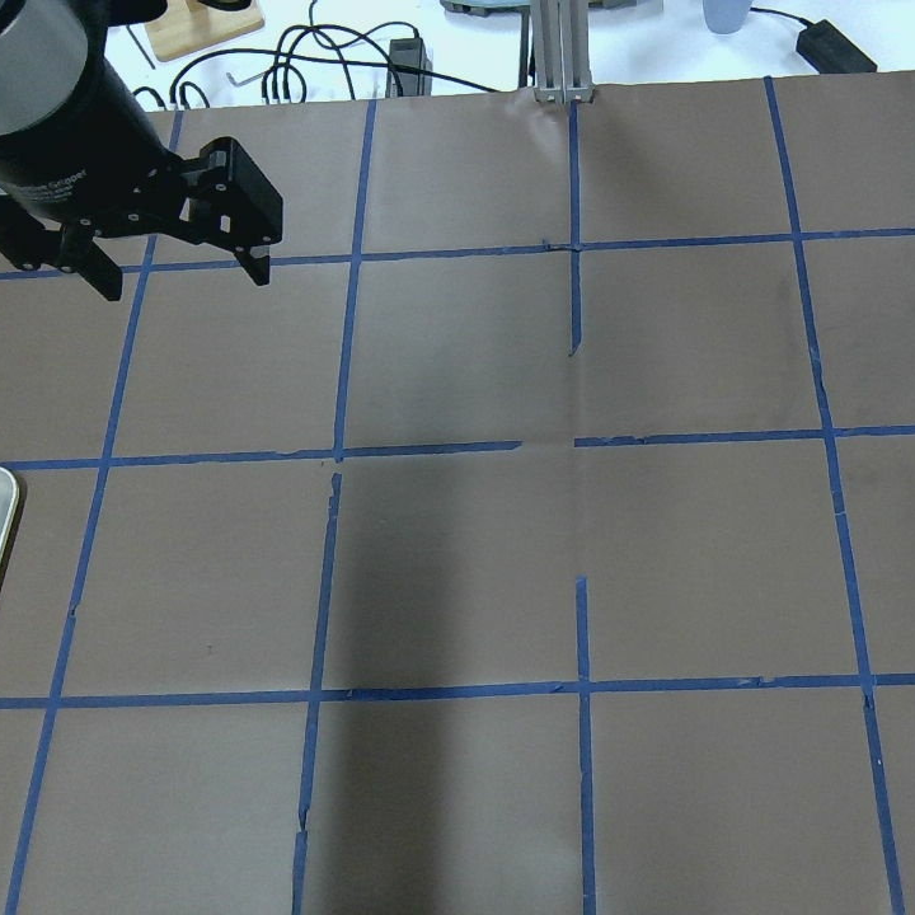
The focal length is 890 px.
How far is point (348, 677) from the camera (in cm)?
79.9
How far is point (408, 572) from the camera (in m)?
0.84
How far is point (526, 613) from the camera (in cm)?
81.5
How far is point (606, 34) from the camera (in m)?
1.22
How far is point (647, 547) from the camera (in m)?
0.83
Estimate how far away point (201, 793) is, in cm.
76.7
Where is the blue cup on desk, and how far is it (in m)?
(725, 17), 1.185 m
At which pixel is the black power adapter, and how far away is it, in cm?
(826, 50), 115.5 cm
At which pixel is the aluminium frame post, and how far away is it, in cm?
(561, 28), 97.1 cm
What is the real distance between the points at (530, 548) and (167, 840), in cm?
39.6
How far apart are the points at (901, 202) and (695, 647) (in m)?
0.56
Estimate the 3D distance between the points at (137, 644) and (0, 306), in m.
0.45
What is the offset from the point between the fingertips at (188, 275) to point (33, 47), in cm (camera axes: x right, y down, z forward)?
2.0, -5.0, -19.3
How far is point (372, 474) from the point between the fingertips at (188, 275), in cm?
36.5
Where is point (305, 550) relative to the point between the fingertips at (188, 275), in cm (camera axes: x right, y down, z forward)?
-1.8, 20.1, 31.2
